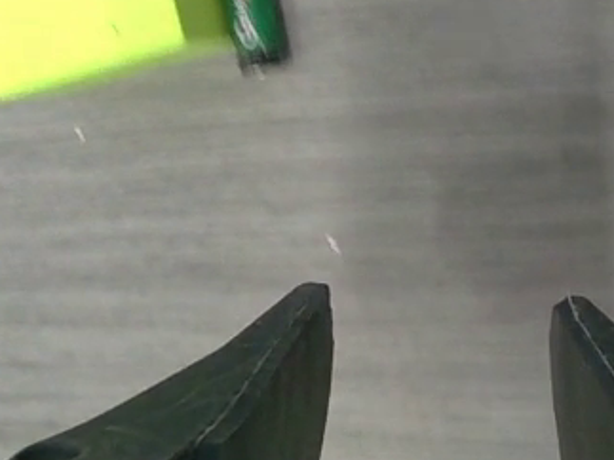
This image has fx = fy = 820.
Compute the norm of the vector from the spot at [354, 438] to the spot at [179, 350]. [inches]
1.9 in.
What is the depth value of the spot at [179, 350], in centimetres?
20.7 cm.
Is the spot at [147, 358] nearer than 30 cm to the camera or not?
Yes.
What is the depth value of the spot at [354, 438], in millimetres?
192 mm.
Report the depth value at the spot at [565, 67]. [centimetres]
15.7 cm.
